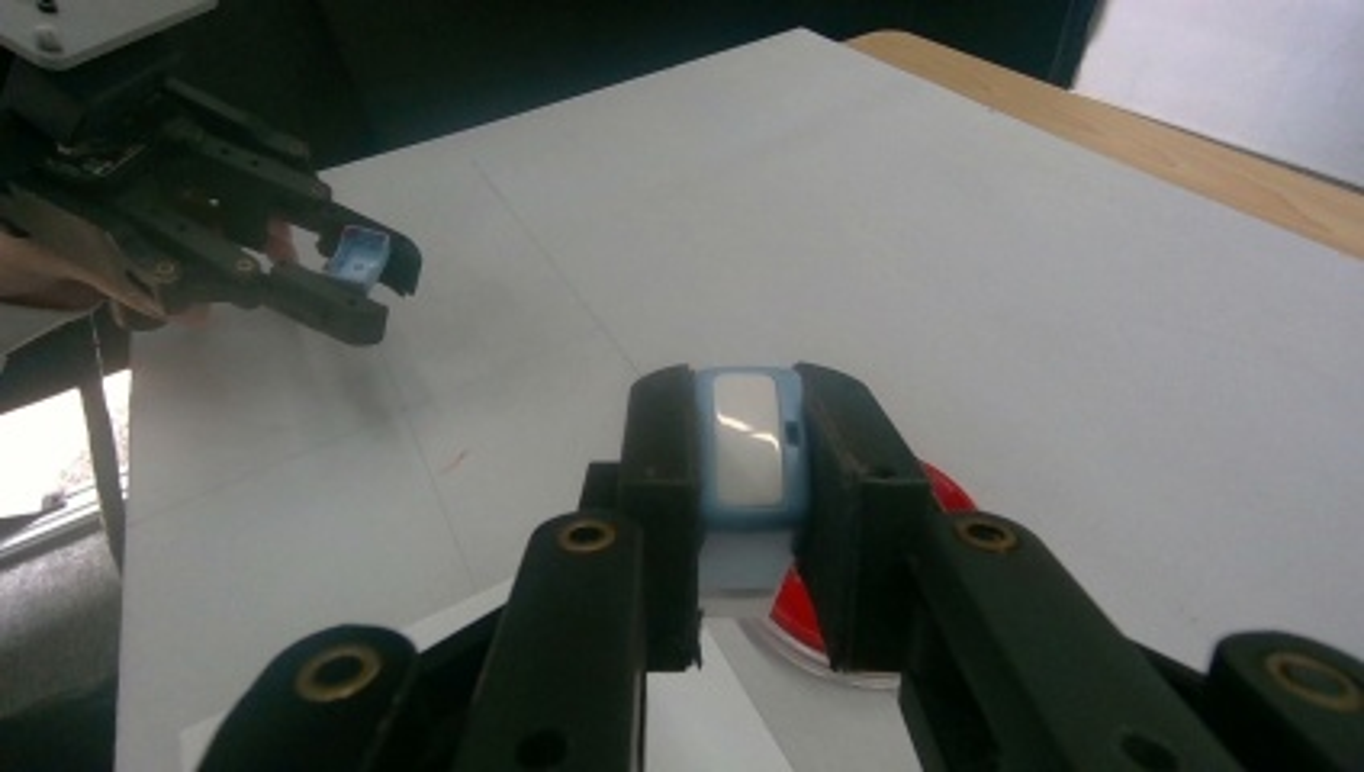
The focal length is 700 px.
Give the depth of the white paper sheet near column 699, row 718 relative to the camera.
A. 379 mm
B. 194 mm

B

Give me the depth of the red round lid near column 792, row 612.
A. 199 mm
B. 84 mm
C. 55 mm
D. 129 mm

A

